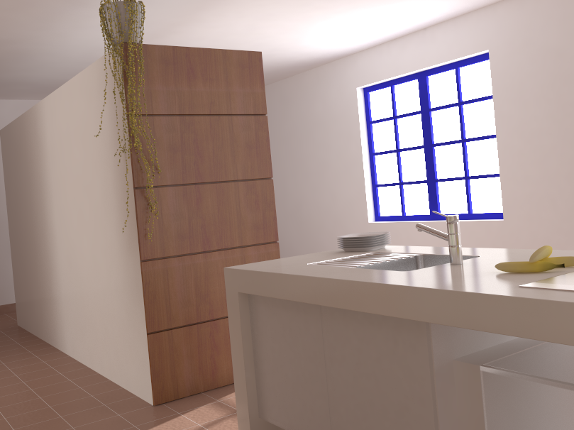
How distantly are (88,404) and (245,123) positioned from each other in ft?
6.13

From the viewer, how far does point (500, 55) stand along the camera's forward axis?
5076 mm

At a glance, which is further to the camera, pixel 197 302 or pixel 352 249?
pixel 197 302

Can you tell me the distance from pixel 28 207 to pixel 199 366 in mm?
2889

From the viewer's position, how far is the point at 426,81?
232 inches

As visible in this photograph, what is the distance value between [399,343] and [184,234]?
193cm

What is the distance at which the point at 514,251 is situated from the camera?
239cm

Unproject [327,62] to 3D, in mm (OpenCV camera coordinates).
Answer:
(449, -1688, 6916)

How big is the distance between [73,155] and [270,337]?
245 cm

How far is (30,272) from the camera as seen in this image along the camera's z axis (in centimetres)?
586

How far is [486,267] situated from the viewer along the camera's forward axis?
2.04m

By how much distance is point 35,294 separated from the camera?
18.8 feet

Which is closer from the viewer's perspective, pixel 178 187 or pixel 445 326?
pixel 445 326

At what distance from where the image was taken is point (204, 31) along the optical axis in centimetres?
520

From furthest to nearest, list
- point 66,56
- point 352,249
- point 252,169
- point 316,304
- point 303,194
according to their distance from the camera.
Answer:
point 303,194
point 66,56
point 252,169
point 352,249
point 316,304

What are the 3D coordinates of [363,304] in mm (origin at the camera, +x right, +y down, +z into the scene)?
(244, 285, 2006)

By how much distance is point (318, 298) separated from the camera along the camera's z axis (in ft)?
7.25

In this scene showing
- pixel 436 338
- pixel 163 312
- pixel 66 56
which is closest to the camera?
pixel 436 338

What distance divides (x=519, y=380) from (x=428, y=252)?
0.97 m

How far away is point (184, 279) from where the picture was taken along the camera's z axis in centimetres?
361

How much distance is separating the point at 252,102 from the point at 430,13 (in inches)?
85.7

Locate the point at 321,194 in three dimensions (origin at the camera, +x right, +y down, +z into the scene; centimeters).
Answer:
(40, -24, 729)

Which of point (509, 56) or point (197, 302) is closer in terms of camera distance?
point (197, 302)
